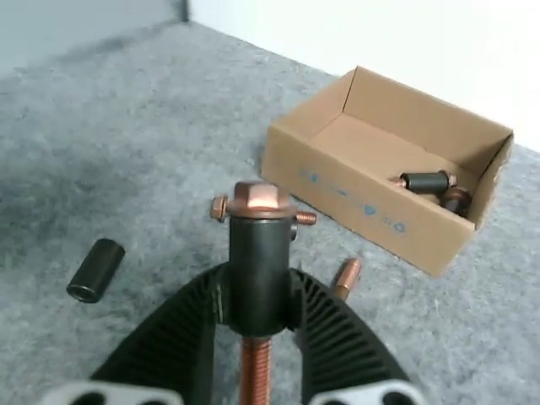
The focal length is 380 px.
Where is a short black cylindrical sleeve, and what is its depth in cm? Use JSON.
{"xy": [257, 261], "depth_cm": 10.7}
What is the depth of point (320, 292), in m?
0.111
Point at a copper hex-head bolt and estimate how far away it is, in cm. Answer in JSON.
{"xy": [257, 198], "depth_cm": 10.4}
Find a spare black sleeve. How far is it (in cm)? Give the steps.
Pixel: (95, 268)
Endpoints: (78, 301), (115, 242)
Span in the image = sqrt((115 - 78)**2 + (301 - 242)**2) = 70 px
Actual span ~ 3.7 cm
Depth = focal length * actual span / span in the image = 380 * 3.7 / 70 = 20.1 cm
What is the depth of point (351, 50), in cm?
44.1
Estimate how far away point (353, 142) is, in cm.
35.7
